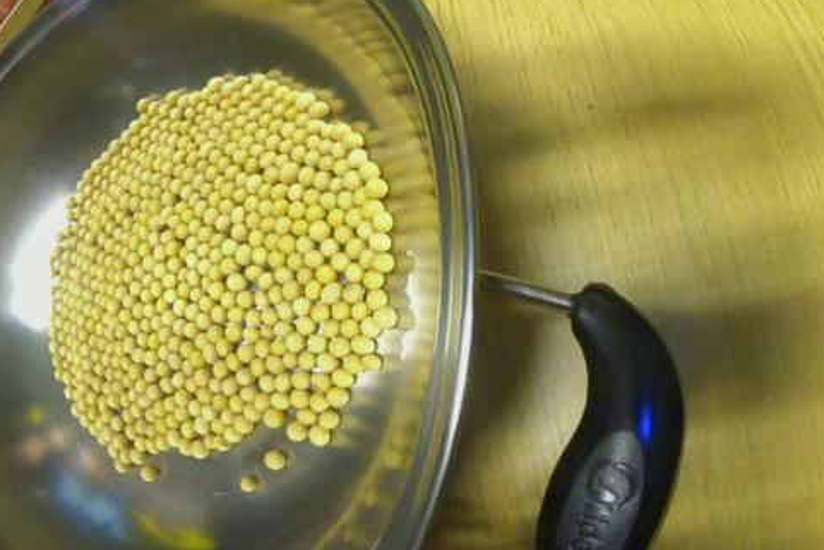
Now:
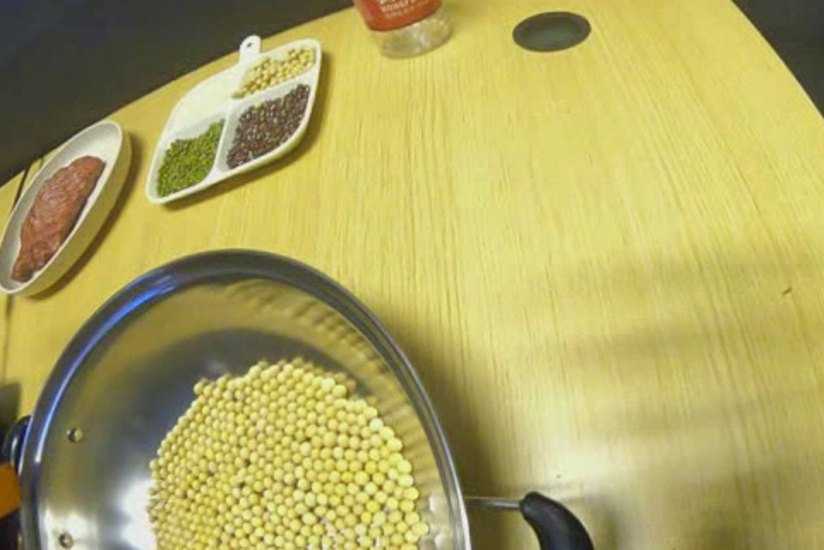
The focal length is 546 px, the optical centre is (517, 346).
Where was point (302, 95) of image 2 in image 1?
out of view
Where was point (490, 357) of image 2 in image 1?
[490, 14]
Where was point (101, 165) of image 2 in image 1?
out of view
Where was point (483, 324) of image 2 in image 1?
out of view
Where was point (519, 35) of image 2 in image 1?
out of view
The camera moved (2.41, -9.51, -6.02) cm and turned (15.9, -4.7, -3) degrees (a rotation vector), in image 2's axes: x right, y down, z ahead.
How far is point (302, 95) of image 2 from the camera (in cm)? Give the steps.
In image 1: out of view, so can't triangulate
Depth ≈ 35.9 cm
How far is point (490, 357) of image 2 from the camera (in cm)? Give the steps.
In image 1: (490, 14)
Lens distortion: too large to triangulate
Depth ≈ 26.3 cm
